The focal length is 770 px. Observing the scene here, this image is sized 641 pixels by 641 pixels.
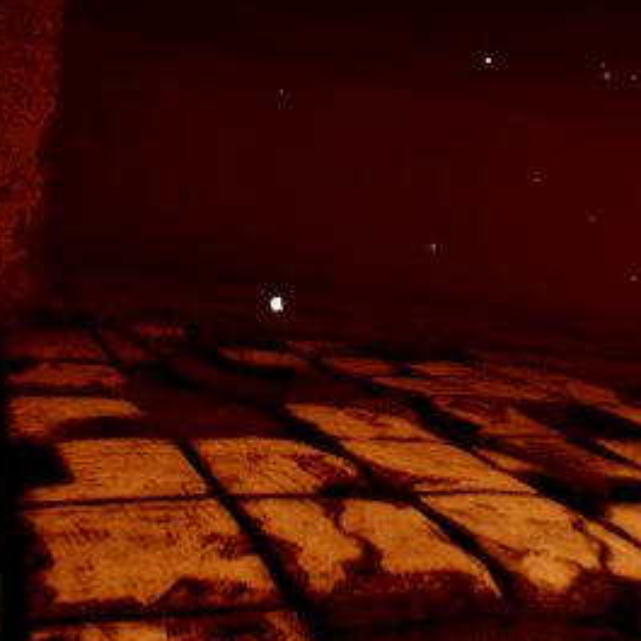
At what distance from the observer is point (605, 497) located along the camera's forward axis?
2.84 metres

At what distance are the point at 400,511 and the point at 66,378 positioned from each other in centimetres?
167

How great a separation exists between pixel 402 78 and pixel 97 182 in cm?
394

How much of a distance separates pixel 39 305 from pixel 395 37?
480cm

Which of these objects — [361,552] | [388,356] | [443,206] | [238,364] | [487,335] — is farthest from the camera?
[443,206]

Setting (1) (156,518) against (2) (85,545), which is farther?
(1) (156,518)

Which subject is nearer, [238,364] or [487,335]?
[238,364]

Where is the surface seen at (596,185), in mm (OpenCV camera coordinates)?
(4116, -2069, 12063)

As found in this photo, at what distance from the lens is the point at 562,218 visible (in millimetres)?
11903

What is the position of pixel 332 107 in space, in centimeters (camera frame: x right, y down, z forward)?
(12, -279, 1009)

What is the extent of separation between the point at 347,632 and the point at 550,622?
517 millimetres

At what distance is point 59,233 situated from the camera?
891 cm

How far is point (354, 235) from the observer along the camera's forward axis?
10519 millimetres

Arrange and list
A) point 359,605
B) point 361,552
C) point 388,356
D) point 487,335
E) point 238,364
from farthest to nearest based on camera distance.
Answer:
point 487,335 → point 388,356 → point 238,364 → point 361,552 → point 359,605

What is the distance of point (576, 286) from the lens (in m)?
12.2

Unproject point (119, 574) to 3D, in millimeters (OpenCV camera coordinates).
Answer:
(-422, 526, 1591)

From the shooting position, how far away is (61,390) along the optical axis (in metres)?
3.10

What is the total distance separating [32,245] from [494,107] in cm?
821

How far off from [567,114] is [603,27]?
427 cm

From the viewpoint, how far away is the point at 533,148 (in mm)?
11488

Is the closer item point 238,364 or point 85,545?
point 85,545

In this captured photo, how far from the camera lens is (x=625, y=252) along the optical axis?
12506 millimetres

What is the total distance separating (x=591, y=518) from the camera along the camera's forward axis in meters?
2.54
